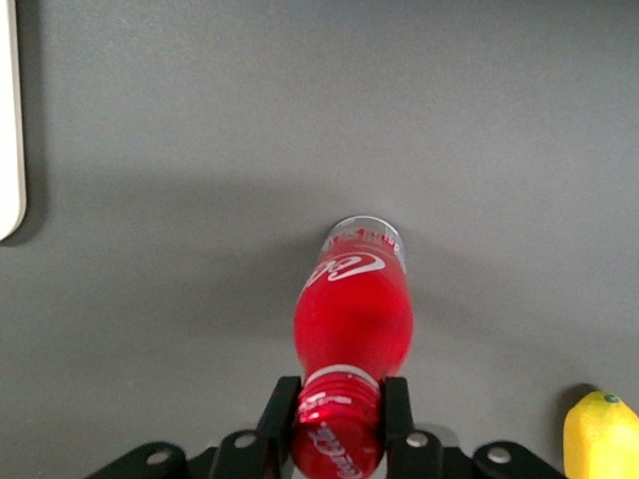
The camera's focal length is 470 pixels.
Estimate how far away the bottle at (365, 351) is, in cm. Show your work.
Physical size ≈ 4.3 cm
Edges: (296, 351), (408, 351)
Size in pixels = 408 - 296 = 112 px
Distance = focal length × physical size / size in pixels = 470 × 4.3 / 112 = 18.0 cm
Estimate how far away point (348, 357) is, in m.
0.157
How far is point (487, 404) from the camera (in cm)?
33.4
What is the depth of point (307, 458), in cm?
12.6
